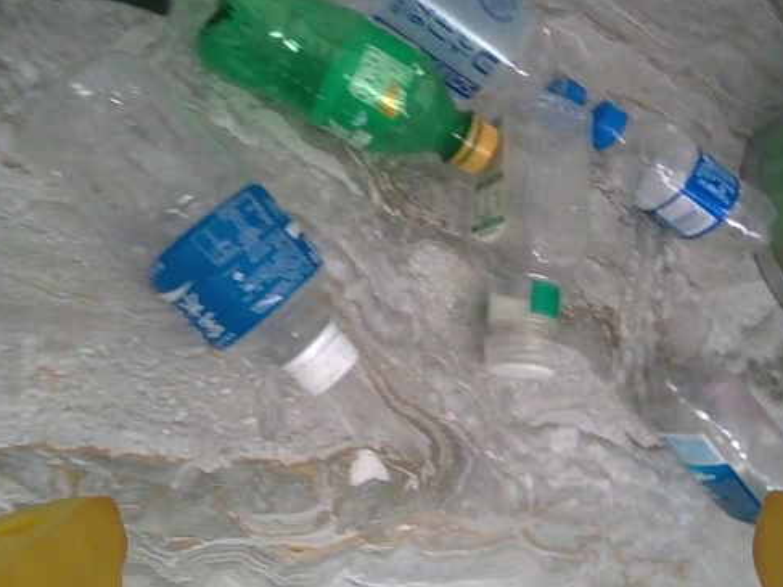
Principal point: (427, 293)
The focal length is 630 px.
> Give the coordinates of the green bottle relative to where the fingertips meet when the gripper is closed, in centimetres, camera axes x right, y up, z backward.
(-7.0, 15.3, -19.8)
